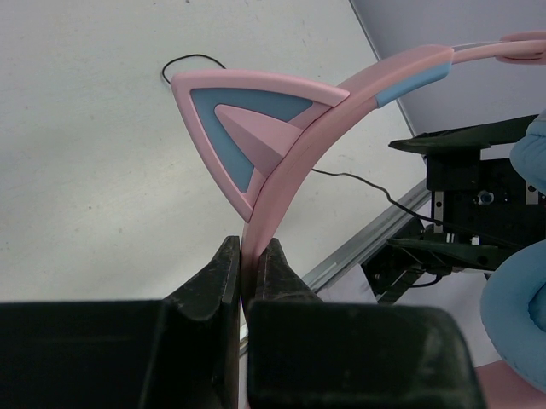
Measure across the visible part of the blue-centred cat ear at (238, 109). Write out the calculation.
Actual span ≈ 3.8 cm
Edges: (190, 71), (288, 149)
Apparent span = √((288 - 190)² + (149 - 71)²) = 125 px
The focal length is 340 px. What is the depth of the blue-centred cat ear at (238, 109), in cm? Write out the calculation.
Depth = focal length · actual span / apparent span = 340 · 3.8 / 125 = 10.3 cm
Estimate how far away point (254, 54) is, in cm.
58.0
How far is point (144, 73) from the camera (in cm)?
47.6
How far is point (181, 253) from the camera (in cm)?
46.3
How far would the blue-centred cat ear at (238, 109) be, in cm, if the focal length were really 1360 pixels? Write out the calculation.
Depth = focal length · actual span / apparent span = 1360 · 3.8 / 125 = 41.3 cm
